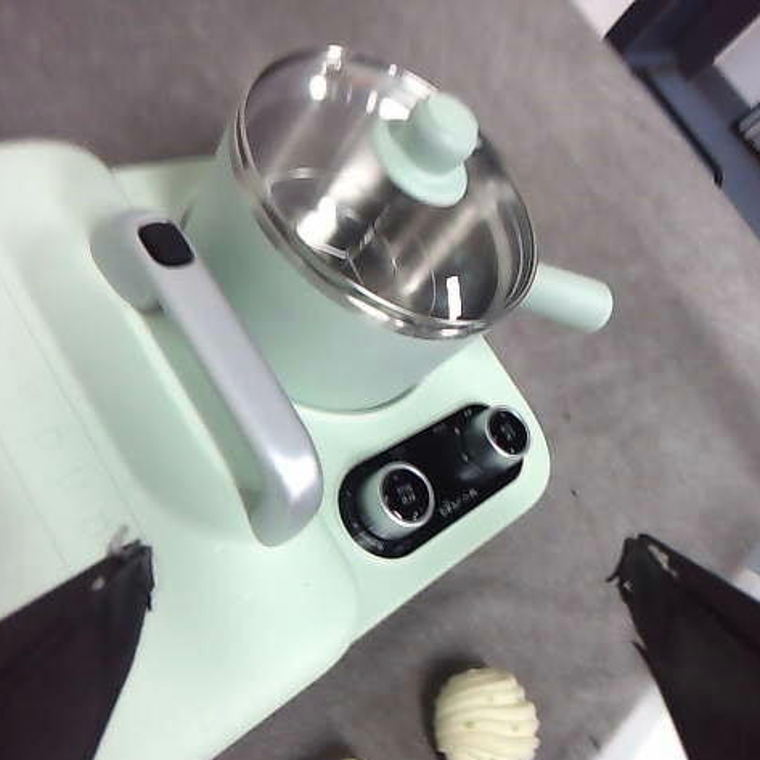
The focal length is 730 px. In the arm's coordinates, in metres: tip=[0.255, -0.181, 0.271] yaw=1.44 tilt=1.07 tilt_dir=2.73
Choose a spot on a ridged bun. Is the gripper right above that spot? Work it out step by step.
Ridged bun: pixel (489, 717)
Going straight down, the gripper lands at: (169, 741)
Gap right in the picture ~ 0.167 m
Gap up in the picture ~ 0.036 m
Picture right, in the arm's axes = (cos(yaw), sin(yaw)) = (cos(1.44), sin(1.44)) = (0.130, 0.991)
Picture up, in the arm's axes = (-sin(yaw), cos(yaw)) = (-0.991, 0.130)
Move = gap right * picture right + gap up * picture up = 0.167 * (0.130, 0.991) + 0.036 * (-0.991, 0.130) = (-0.014, 0.170) m
New position = tip + move = (0.255, -0.181) + (-0.014, 0.170) = (0.241, -0.011) m
Distance to move = sqrt((-0.014)**2 + 0.170**2) = 0.171 m
Lined up (within 0.02 m)? 0.171 >= 0.02, so no
